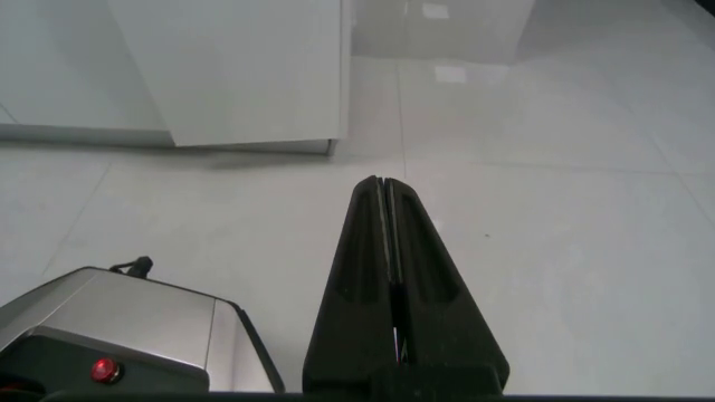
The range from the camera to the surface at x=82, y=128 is 91.9 centimeters.
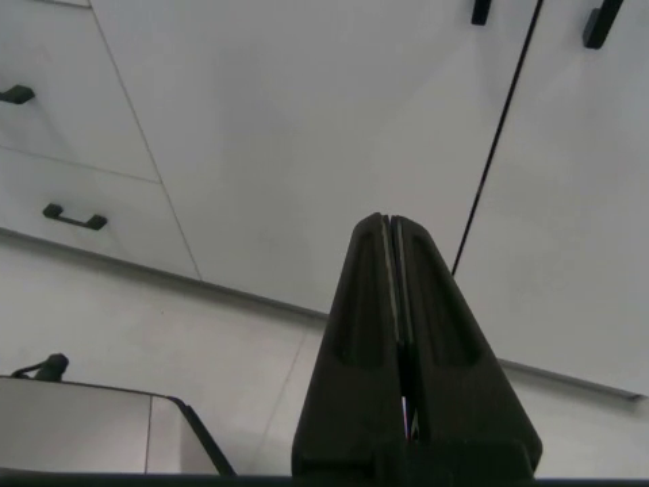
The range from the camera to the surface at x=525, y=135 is 39.2 centimeters.
